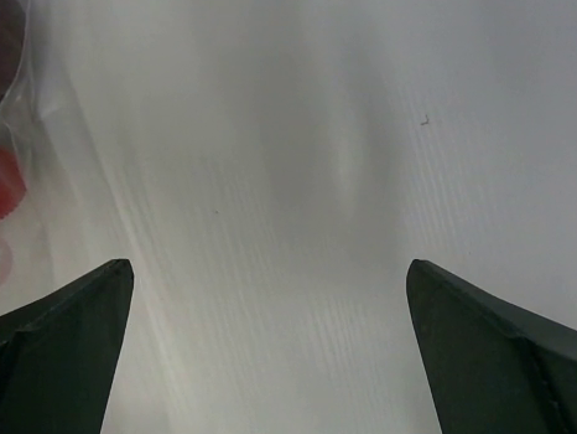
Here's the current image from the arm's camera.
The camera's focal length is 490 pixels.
The depth of the spot at (525, 189) is 10.2 in.
The spot at (198, 406) appears at a camera distance of 11.0 in.
The spot at (401, 409) is at a depth of 11.0 in.
The camera depth at the spot at (166, 78) is 9.7 in.
From the camera's viewpoint, the farther of the spot at (523, 50) and the spot at (519, 350) is the spot at (523, 50).
From the viewpoint of this photo, the spot at (82, 247) is 10.3 in away.
The segment joining the spot at (525, 189) and the spot at (198, 406) has a length of 8.5 in.
